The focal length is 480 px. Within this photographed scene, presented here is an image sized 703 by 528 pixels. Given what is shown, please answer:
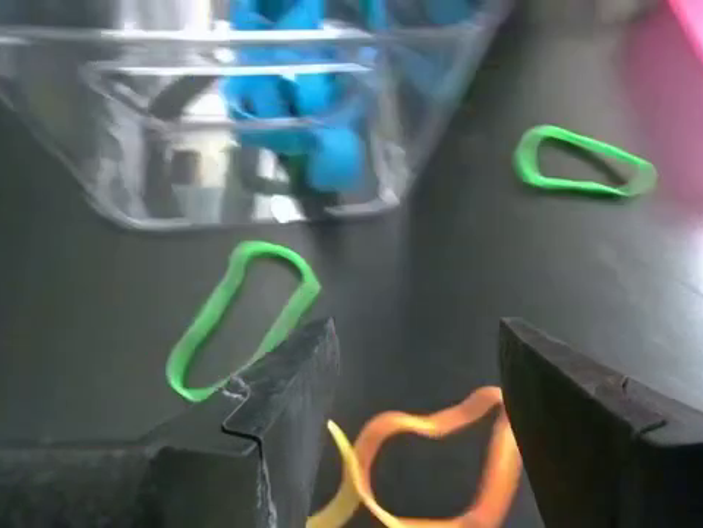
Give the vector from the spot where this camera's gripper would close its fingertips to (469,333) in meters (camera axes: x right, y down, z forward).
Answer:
(0.034, 0.012, 0.093)

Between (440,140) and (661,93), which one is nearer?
(440,140)

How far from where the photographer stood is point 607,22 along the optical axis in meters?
0.324

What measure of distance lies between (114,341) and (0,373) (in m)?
0.039

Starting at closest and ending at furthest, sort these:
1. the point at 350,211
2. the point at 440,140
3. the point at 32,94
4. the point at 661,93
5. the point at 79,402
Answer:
1. the point at 32,94
2. the point at 79,402
3. the point at 350,211
4. the point at 440,140
5. the point at 661,93

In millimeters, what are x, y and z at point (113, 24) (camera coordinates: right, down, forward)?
(-137, -138, 280)

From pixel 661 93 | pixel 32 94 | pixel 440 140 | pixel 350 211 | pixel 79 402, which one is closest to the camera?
pixel 32 94

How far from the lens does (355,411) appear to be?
0.183 metres

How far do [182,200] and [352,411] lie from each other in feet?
0.392

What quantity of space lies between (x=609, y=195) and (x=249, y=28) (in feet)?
0.681

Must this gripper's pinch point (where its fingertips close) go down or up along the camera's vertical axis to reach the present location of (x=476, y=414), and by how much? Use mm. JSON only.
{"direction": "down", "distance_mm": 42}

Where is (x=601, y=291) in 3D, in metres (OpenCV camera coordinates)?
(0.118, 0.013, 0.217)

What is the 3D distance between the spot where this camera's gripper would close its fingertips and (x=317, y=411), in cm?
3.3

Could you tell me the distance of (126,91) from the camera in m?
0.139

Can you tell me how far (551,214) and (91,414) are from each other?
0.719ft

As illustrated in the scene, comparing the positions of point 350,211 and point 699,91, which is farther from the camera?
point 699,91

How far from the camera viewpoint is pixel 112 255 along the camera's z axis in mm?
208

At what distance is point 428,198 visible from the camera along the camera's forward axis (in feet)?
0.771

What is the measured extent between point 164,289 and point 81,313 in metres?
0.032

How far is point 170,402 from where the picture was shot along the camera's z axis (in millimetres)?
180

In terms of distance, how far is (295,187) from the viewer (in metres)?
0.230

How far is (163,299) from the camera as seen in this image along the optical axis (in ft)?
0.656

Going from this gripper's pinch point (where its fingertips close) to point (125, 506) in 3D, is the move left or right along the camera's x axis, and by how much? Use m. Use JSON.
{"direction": "left", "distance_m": 0.034}

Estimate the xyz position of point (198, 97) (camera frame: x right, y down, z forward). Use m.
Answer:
(-0.045, -0.049, 0.144)

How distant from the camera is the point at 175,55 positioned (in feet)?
0.419

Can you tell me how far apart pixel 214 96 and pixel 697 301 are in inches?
9.09
